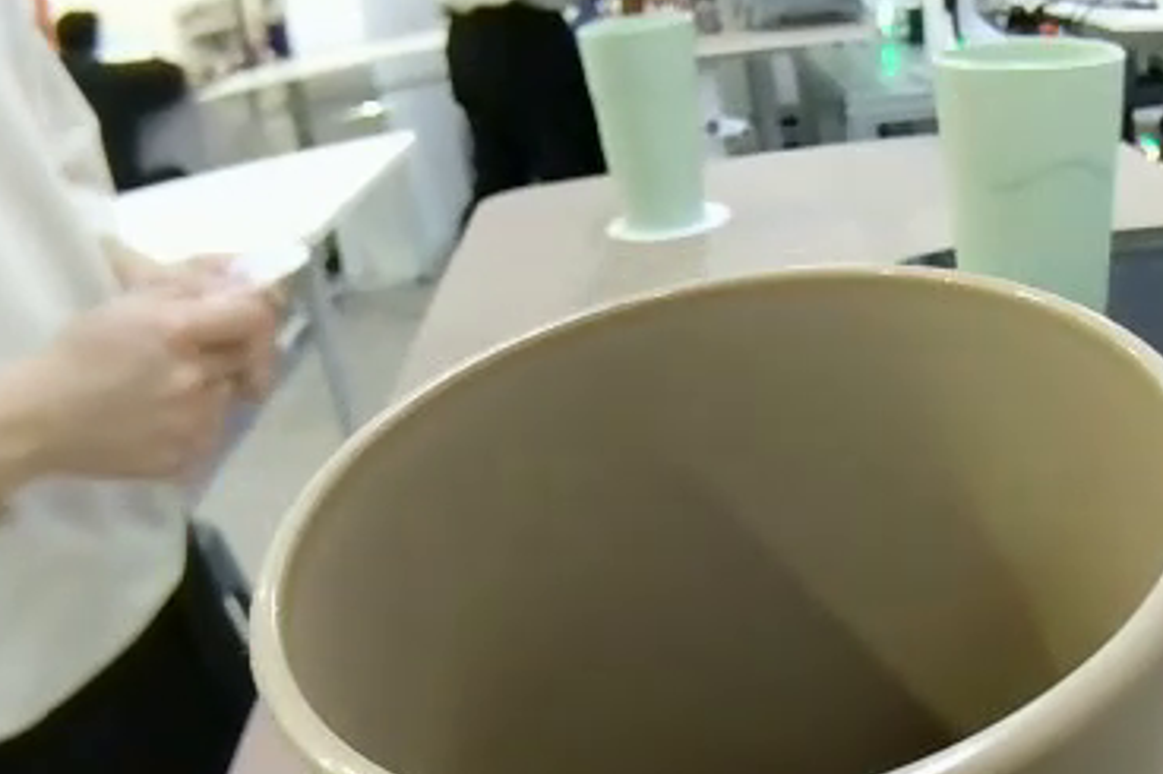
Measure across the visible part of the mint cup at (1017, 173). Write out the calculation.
True size ≈ 7.2 cm
Edges: (952, 173), (1114, 173)
Size in the image = 1114 − 952 = 162 px
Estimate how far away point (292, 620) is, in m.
0.089
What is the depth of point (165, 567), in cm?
56.9
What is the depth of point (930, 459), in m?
0.122
